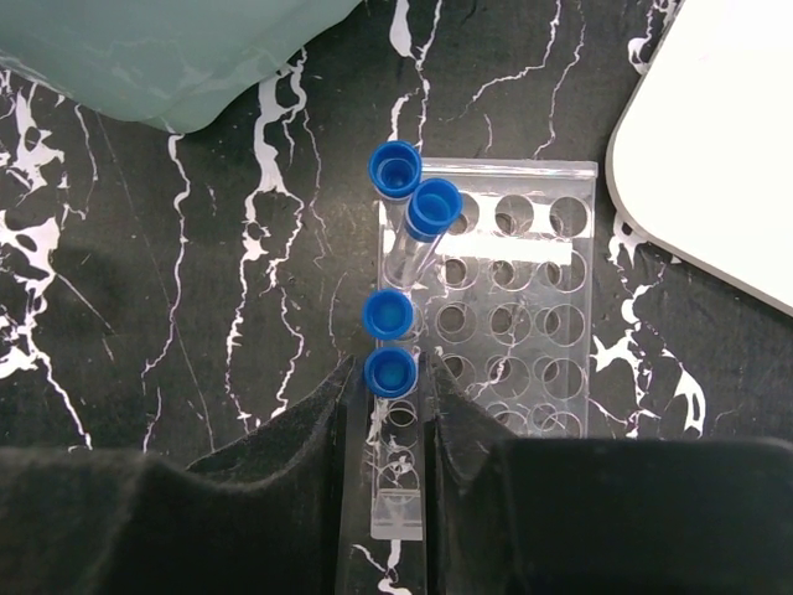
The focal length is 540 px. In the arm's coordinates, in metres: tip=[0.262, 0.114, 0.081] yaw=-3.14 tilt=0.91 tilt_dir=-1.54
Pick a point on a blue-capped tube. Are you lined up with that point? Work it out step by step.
Blue-capped tube: pixel (390, 371)
Spot straight below the gripper: (389, 366)
Error right in the picture: about 0.001 m
Error up in the picture: about 0.000 m
Picture right, in the arm's axes = (cos(yaw), sin(yaw)) = (cos(-3.14), sin(-3.14)) = (-1.000, -0.002)
Picture up, in the arm's axes = (-sin(yaw), cos(yaw)) = (0.002, -1.000)
Move = error right * picture right + error up * picture up = 0.001 * (-1.000, -0.002) + 0.000 * (0.002, -1.000) = (-0.001, 0.000) m
Goal = tip + move = (0.262, 0.114) + (-0.001, 0.000) = (0.261, 0.114) m
Distance to move = sqrt((-0.001)^2 + 0.000^2) = 0.001 m
Lined up (within 0.02 m)? 0.001 < 0.02, so yes
